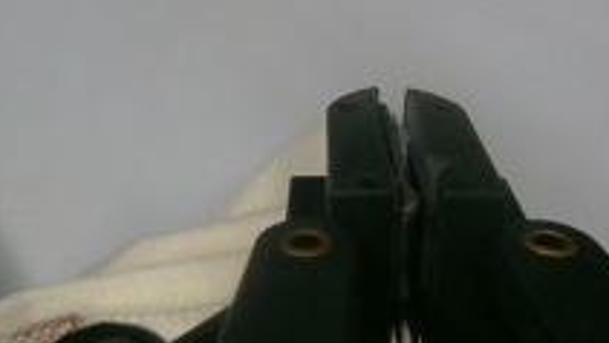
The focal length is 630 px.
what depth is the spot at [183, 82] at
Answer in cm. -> ~23.3 cm.
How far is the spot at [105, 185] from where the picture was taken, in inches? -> ~8.4 in.
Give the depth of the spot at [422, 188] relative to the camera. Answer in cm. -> ~8.6 cm.
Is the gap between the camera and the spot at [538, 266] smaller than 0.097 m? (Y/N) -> Y.
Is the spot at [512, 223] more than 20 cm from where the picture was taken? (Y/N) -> N.
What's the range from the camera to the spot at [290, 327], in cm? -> ~6.2 cm.
